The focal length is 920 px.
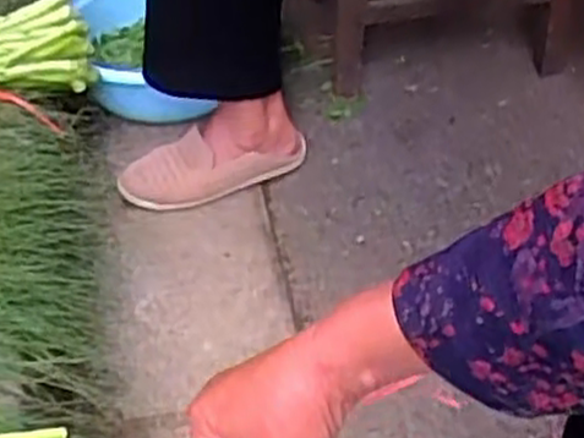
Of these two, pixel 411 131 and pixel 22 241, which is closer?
pixel 22 241

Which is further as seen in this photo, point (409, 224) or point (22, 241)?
point (409, 224)

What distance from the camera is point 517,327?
1.239 feet

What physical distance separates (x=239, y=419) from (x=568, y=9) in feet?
2.938

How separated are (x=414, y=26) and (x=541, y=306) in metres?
0.949

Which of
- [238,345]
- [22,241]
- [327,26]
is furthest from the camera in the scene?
[327,26]

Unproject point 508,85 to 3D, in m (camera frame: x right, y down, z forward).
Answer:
(0.294, -0.181, 1.237)

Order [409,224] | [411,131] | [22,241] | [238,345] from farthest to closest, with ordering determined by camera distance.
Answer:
[411,131]
[409,224]
[238,345]
[22,241]

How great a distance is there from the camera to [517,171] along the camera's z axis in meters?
1.110

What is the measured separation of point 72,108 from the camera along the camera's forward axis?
1.084m

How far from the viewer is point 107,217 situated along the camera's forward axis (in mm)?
1086

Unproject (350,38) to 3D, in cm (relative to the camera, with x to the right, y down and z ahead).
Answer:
(7.9, -24.2, 122.8)

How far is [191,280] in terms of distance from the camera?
1041 millimetres

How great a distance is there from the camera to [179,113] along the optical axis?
3.853ft

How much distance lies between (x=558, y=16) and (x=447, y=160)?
0.237 meters

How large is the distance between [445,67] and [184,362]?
0.586 meters

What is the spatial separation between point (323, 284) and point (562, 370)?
0.643 metres

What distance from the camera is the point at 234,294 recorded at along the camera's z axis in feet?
3.343

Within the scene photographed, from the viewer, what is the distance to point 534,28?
120.7 centimetres

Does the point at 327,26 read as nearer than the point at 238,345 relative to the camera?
No

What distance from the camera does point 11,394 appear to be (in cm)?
77.4

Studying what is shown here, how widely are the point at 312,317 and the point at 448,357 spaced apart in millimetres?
607

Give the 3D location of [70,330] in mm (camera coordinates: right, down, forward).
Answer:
(-200, 101, 832)
